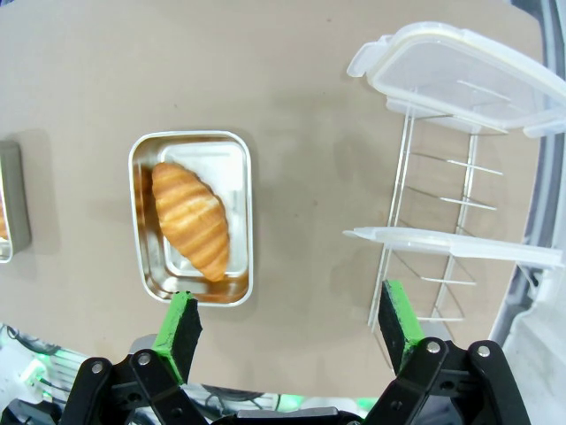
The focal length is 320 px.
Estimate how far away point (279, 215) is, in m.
0.368
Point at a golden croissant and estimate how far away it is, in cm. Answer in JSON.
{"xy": [191, 214], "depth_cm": 32.7}
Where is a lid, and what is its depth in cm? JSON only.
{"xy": [439, 68], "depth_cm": 22.1}
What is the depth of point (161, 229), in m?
0.339
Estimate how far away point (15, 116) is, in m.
0.342
